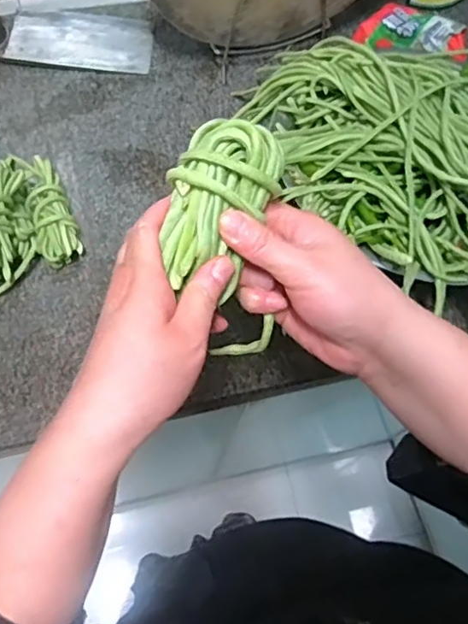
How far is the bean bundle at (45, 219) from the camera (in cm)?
62.3
